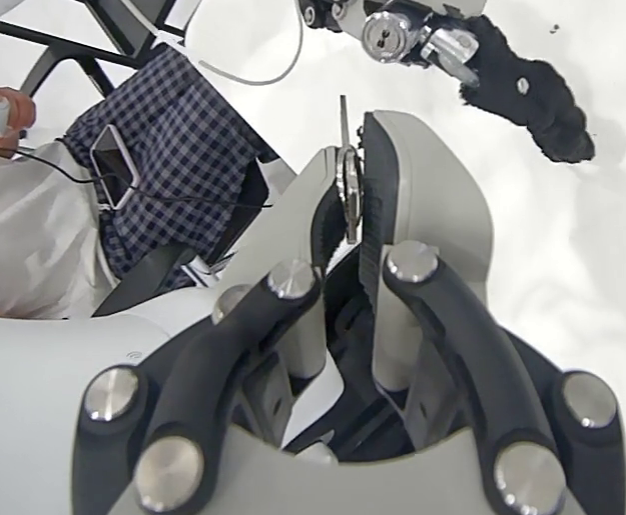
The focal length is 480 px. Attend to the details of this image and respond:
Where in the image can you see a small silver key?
[344,154]

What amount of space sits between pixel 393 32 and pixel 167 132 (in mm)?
672

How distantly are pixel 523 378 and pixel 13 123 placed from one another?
94.0 cm

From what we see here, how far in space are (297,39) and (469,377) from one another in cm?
57.4

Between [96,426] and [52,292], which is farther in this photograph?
[52,292]

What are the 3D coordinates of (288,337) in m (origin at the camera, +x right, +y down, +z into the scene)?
(-0.004, 0.013, 0.086)

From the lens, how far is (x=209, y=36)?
0.660 metres

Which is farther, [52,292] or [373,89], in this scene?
[52,292]

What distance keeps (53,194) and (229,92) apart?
382 mm

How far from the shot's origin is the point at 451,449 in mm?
68

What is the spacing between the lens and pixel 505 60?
0.578 feet

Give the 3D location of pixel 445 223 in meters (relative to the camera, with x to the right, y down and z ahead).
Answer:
(0.026, -0.007, 0.095)

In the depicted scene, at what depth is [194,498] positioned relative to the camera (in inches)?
2.55

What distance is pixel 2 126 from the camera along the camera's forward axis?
2.580ft

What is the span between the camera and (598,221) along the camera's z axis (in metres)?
0.391

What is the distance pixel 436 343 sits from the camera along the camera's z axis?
0.268 feet

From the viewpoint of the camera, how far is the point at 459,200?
0.096 metres

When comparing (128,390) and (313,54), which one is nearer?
(128,390)
